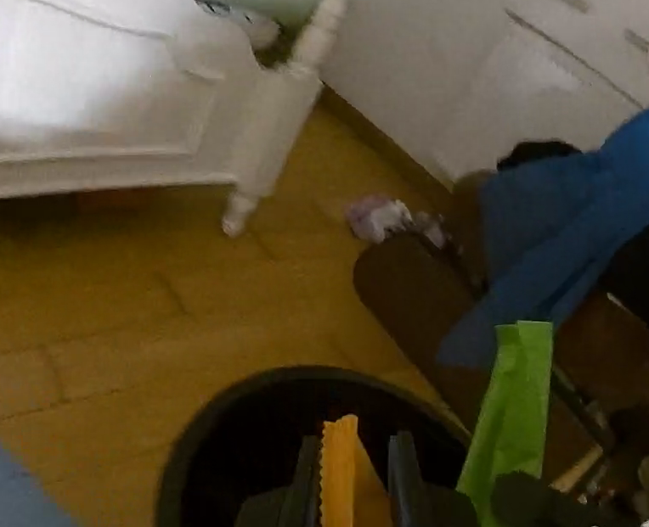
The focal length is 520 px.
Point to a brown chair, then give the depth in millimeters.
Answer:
(603, 352), 856 millimeters

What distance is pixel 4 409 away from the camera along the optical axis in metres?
0.697

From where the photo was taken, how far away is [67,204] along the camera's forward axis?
1.120 metres

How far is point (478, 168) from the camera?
1.804 m

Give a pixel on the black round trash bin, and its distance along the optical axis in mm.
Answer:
(192, 461), 305 mm

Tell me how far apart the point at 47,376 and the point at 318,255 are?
31.51 inches

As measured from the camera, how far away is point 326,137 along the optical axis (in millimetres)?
2098

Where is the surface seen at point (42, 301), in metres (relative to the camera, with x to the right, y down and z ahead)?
(-0.536, 0.059, 0.891)

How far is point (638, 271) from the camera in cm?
69.3

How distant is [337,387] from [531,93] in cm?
153.5

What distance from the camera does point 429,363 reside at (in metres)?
1.168

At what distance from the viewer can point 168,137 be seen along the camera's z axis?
1.006m

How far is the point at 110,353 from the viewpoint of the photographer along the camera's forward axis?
2.874ft

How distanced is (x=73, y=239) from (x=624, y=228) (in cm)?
106.3

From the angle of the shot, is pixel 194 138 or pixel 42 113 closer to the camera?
pixel 42 113

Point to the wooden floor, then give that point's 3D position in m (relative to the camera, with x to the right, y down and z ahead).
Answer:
(54, 308), at (-0.510, 0.073, 0.891)

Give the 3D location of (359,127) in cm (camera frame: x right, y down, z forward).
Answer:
(15.0, -60.4, 226.1)

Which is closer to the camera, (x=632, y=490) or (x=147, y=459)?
(x=147, y=459)

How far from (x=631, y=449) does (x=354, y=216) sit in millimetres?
1109

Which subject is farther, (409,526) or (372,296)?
(372,296)
